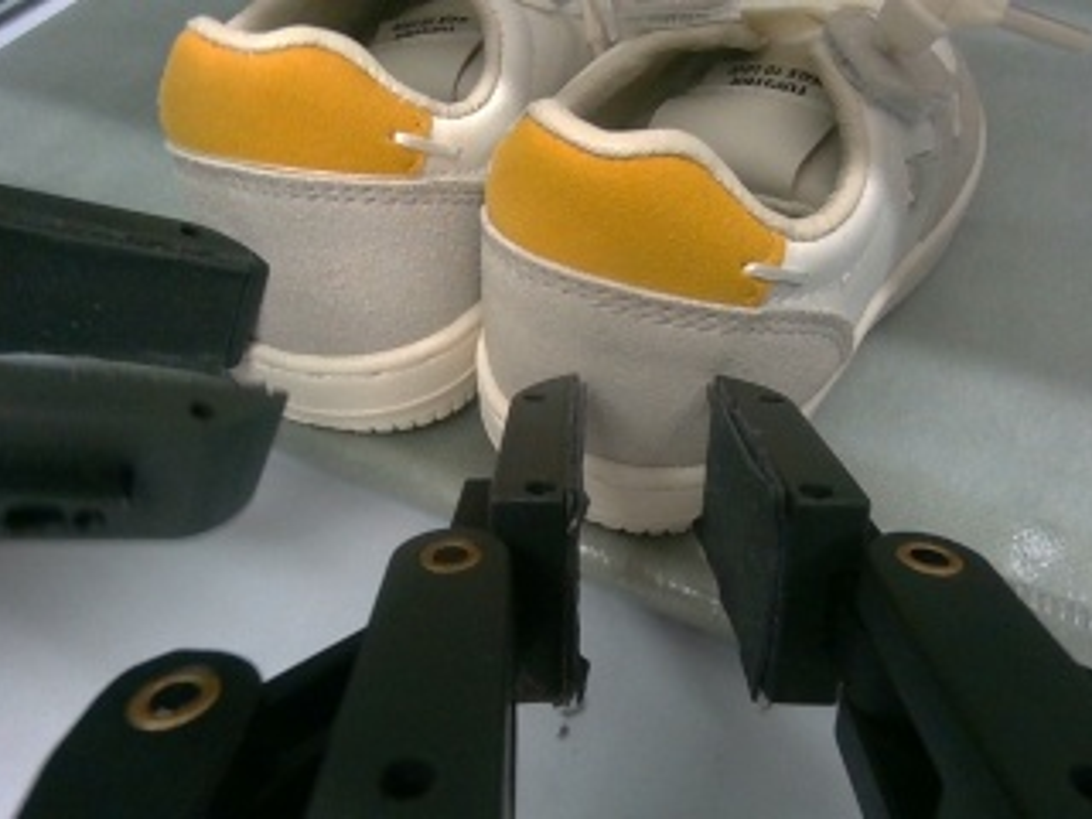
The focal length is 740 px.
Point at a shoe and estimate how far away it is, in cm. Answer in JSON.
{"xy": [731, 185], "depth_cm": 8.1}
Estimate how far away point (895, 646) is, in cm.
6.2
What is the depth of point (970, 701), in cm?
5.2
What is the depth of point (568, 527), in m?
0.07
